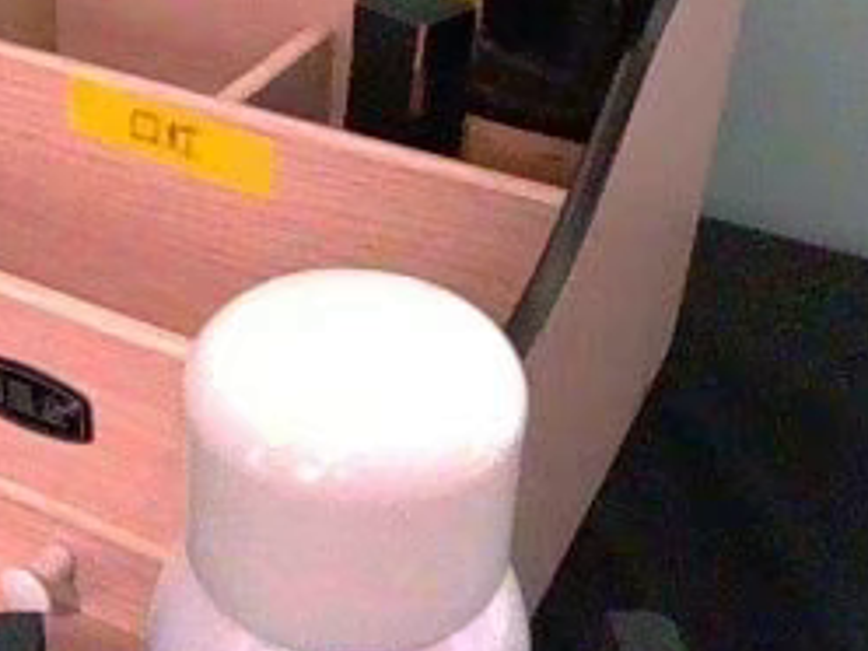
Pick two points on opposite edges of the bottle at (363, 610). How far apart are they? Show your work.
Physical span ≈ 4.1 cm
Opposite edges: (151, 613), (522, 608)
Span in the image = √((522 − 151)² + (613 − 608)²) = 371 px
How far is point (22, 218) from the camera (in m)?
0.320
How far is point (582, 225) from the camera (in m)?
0.238
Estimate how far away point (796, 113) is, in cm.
43.6
